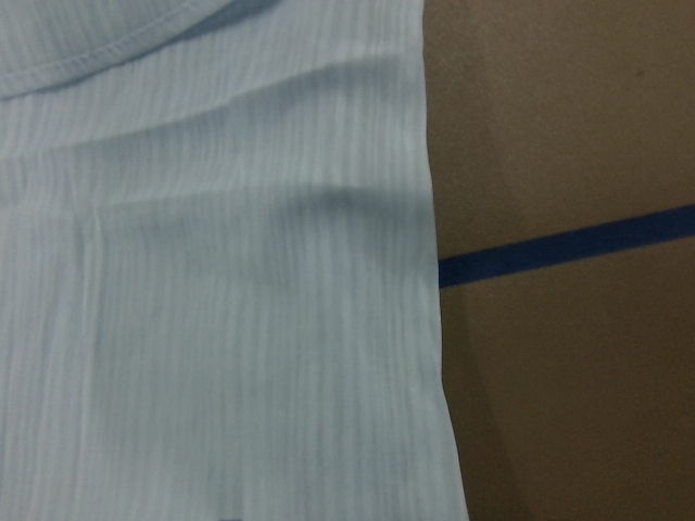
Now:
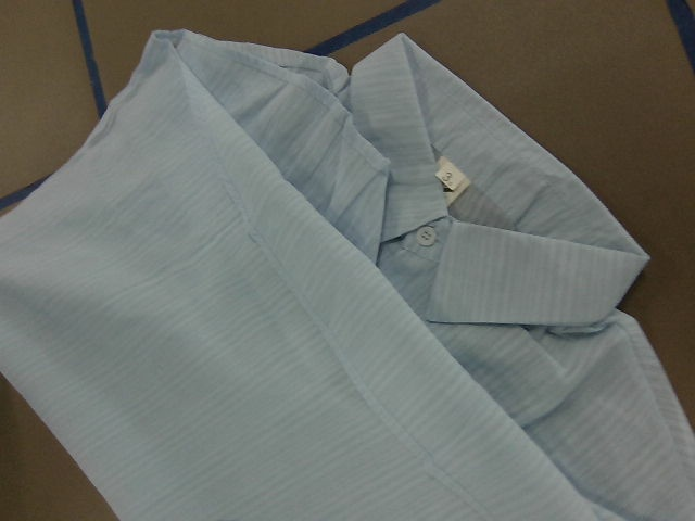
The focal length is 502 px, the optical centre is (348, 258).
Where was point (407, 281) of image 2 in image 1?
out of view
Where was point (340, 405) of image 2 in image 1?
out of view
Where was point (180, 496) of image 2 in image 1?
out of view
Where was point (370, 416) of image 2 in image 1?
out of view
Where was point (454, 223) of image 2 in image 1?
out of view
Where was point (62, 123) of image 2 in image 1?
out of view
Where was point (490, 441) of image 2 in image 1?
out of view
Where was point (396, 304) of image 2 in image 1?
out of view
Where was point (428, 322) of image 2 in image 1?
out of view
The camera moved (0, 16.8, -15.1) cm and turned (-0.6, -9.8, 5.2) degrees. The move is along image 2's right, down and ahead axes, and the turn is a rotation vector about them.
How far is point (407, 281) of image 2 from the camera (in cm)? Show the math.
Match in image 1: out of view, so can't triangulate
Depth by eye ≈ 30.4 cm
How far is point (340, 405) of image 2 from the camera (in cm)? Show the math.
Match in image 1: out of view, so can't triangulate
Depth by eye ≈ 29.8 cm
